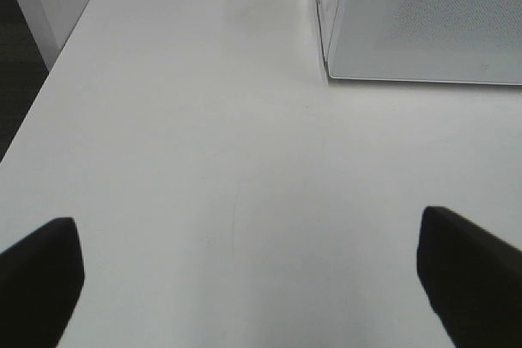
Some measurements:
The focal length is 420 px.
Left or right of the claw is the microwave near [412, 9]? Tell me briefly.

Right for the microwave near [412, 9].

How far forward of the tool tip is the microwave near [412, 9], along the tool axis? (in centimeters) Round it. Tell me briefly.

35 centimetres forward.

